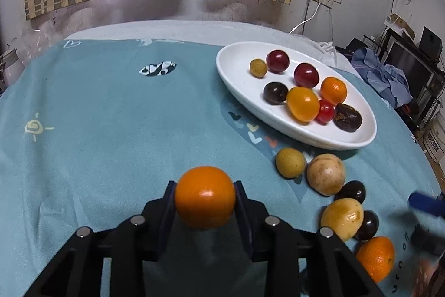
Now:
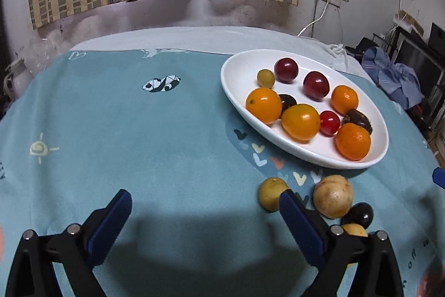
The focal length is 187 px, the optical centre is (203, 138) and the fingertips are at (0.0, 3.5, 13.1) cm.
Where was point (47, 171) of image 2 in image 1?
[42, 149]
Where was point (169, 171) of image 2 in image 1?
[166, 146]
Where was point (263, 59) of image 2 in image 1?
[256, 50]
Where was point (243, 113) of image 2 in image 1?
[240, 95]
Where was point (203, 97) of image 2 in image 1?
[198, 82]
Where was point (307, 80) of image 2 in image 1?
[298, 71]
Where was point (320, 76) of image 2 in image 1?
[310, 67]
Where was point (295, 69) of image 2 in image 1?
[286, 60]
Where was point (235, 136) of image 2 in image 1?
[230, 117]
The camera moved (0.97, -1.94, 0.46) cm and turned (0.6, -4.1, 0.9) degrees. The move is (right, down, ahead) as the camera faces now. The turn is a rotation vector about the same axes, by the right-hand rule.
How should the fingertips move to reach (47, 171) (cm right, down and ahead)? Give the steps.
Same point in image 1: (42, 149)
Lens distortion: too large to triangulate
Depth: about 13.6 cm
Right of the camera: about -15.7 cm
Down from the camera: about 3.4 cm
Offset = (right, down, depth) - fingertips = (-15.7, 3.4, 13.6) - (0.0, 3.5, 13.1) = (-15.7, -0.1, 0.5) cm
Between the fingers? no
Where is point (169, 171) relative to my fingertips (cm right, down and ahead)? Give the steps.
Same point in image 1: (166, 146)
Lens distortion: small
Corrected for the turn = (166, 146) rotated by (-0.6, 4.1, -0.9) degrees = (180, 148)
Parallax in y = 148 - 171 = -23 px
Pixels from centre = 148 - 138 = 10 px
Depth = (focal length * move down - pixels from centre * move ahead) / parallax = (187 * (-1.94) - 10 * 0.46) / (-23) = (-362.78 - 4.6) / (-23) = -367.38 / (-23) = 16.0 cm
Right of the camera: about -3.0 cm
Down from the camera: about 3.0 cm
Offset = (right, down, depth) - fingertips = (-3.0, 3.0, 16.0) - (0.0, 3.5, 13.1) = (-3.0, -0.5, 2.9) cm
Between the fingers? no
